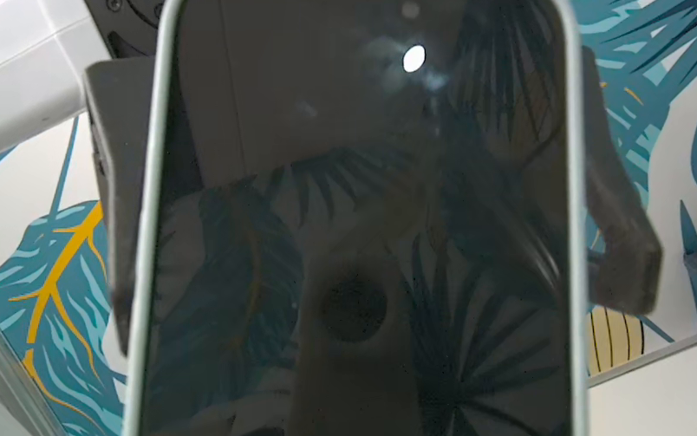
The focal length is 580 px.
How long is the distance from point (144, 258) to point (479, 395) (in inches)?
2.37

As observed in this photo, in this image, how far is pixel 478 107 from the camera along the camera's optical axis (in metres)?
0.104

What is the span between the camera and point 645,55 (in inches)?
21.13

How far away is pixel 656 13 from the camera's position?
526 mm

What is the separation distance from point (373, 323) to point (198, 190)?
1.47 inches

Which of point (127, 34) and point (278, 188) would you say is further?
point (127, 34)

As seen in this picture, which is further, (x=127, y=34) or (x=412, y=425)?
(x=127, y=34)

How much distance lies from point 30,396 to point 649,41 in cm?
74.7

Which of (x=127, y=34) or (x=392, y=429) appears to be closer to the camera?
(x=392, y=429)

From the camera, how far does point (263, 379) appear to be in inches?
3.84

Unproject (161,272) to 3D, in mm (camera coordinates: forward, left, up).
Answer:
(100, 32, -9)

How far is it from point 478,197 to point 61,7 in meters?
0.200

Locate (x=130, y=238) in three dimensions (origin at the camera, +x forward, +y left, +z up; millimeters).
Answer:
(105, 40, -3)

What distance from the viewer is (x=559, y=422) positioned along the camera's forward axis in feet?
0.307

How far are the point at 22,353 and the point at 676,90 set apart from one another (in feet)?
2.421

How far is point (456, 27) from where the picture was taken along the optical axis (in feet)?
0.351

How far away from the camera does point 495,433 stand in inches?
3.70

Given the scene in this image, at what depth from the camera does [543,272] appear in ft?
0.322

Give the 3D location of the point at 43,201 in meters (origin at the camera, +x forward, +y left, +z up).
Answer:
(0.614, 0.323, 0.017)

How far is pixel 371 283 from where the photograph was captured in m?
0.100

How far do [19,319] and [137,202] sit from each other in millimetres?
651
